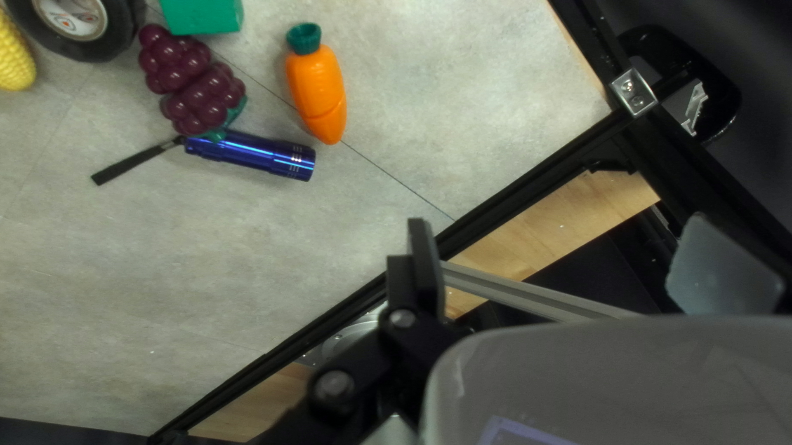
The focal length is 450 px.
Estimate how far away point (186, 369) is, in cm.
55.3
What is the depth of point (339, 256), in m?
0.437
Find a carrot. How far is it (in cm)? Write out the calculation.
Location: (314, 78)
Edge pixels: (290, 90), (342, 78)
Size in pixels = √((342 − 290)² + (90 − 78)²) = 53 px
True size ≈ 3.2 cm
Depth = focal length × true size / size in pixels = 450 × 3.2 / 53 = 27.2 cm
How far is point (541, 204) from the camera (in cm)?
42.9
